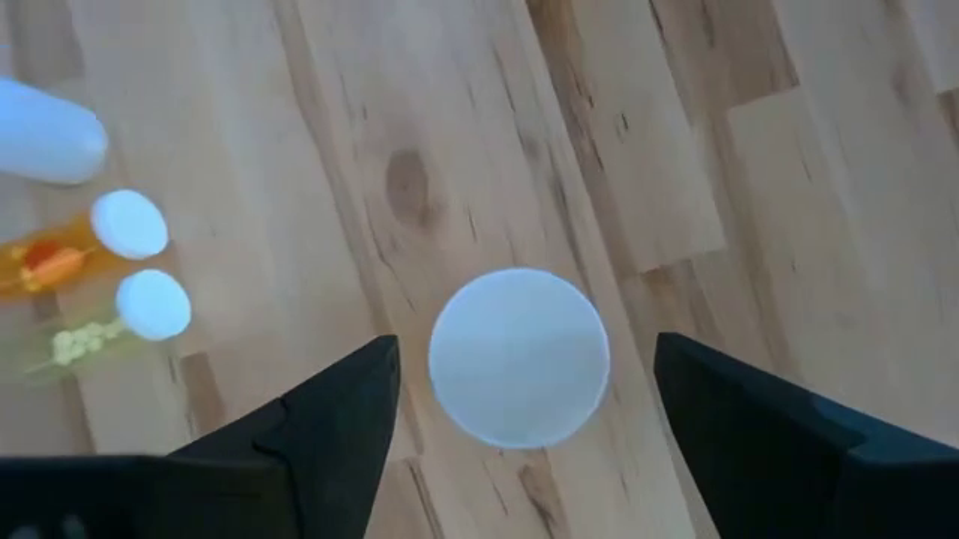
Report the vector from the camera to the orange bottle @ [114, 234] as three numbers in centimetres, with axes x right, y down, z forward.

(-13.7, -1.3, 17.5)

